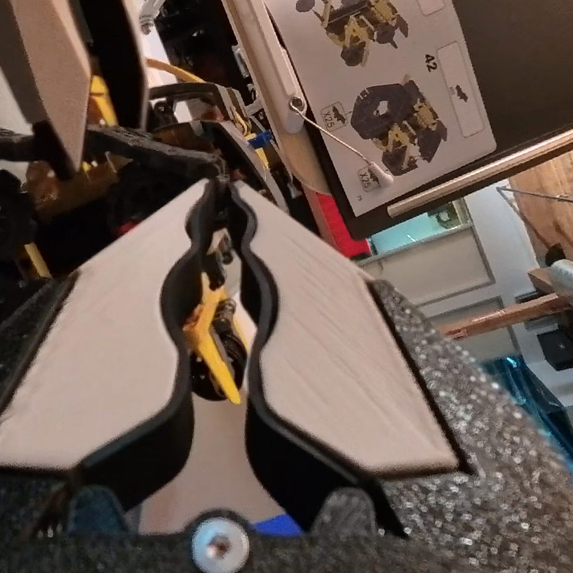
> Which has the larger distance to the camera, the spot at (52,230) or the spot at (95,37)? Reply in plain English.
The spot at (52,230), it's more distant.
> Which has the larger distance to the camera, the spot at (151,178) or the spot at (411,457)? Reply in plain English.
The spot at (151,178), it's more distant.
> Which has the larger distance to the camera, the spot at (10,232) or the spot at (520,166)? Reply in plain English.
The spot at (520,166), it's more distant.
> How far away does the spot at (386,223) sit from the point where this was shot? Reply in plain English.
38.9 centimetres, roughly.
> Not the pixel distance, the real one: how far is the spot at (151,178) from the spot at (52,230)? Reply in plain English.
My estimate is 5.7 centimetres.
